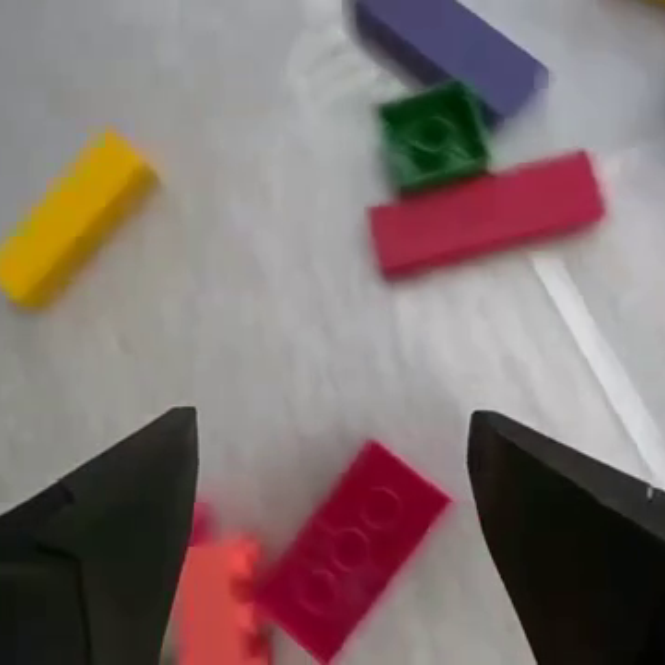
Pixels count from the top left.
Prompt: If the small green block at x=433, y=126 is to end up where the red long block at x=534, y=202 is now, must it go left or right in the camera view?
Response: right

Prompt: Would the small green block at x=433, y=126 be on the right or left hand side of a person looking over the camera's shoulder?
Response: right

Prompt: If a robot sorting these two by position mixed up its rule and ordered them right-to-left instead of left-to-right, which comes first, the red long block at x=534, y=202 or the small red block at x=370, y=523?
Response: the red long block

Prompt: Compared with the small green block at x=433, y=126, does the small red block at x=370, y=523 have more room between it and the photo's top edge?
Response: yes

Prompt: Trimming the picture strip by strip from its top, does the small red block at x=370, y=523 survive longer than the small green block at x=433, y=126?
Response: yes

